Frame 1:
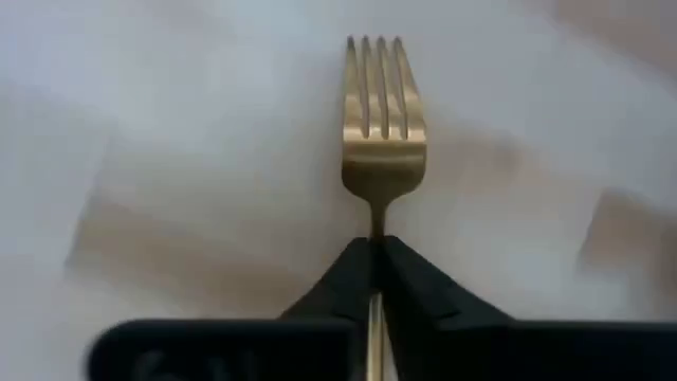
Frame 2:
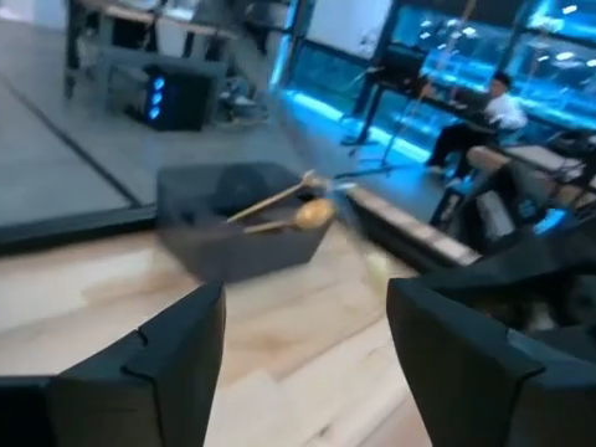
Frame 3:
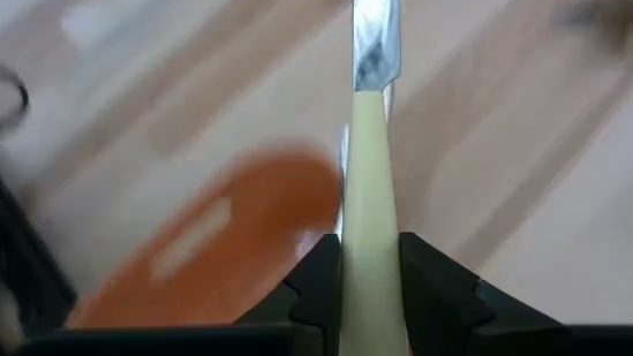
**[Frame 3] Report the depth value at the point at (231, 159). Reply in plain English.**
The point at (231, 159) sits 261 millimeters from the camera.

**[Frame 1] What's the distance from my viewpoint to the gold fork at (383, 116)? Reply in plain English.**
Measured from the camera, the gold fork at (383, 116) is 98 millimeters away.

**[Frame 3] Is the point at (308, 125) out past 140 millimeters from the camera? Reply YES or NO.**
YES.

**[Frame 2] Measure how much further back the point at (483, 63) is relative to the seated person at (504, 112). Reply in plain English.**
Compared with the seated person at (504, 112), the point at (483, 63) is farther from the lens by 507 millimeters.

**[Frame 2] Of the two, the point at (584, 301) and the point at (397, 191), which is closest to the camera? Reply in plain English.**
Out of the point at (584, 301) and the point at (397, 191), closest to the camera is the point at (584, 301).

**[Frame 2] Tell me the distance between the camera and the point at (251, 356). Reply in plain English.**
The range from the camera to the point at (251, 356) is 353 millimeters.

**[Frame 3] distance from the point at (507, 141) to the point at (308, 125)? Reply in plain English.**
The direct distance between the point at (507, 141) and the point at (308, 125) works out to 132 millimeters.

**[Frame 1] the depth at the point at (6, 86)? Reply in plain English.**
The scene depth at the point at (6, 86) is 93 millimeters.

